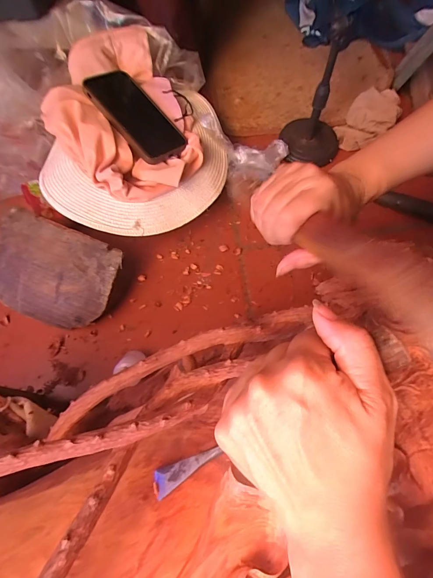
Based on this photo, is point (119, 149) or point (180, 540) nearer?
point (180, 540)

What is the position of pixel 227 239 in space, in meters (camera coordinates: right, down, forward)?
(0.019, -0.084, 0.555)

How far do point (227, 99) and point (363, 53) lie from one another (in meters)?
0.33

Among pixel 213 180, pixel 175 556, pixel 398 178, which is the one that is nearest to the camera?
pixel 175 556

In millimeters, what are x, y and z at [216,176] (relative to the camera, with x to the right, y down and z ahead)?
(0, -179, 520)

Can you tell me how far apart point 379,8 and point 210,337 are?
2.712 ft

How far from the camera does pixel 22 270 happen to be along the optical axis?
47.4 cm

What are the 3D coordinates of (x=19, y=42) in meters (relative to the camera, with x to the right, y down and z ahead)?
(-0.322, -0.403, 0.537)

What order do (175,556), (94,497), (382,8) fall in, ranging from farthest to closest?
(382,8)
(175,556)
(94,497)

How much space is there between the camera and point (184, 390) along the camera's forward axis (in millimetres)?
211

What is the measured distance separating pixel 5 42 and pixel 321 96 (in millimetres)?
511

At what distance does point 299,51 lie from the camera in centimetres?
71.8

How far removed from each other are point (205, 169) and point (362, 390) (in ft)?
1.42

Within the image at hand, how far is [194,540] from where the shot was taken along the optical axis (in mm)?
194

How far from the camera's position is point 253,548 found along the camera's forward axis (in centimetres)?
19.8

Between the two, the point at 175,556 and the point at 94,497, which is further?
the point at 175,556

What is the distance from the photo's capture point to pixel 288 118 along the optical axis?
0.64m

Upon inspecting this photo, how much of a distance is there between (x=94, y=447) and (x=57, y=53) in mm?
663

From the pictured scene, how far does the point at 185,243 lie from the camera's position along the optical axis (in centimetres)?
55.0

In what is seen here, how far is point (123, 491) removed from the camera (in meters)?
0.20

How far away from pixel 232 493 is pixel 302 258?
0.19 m

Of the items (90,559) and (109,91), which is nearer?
(90,559)

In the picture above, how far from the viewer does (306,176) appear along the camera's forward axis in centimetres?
26.4
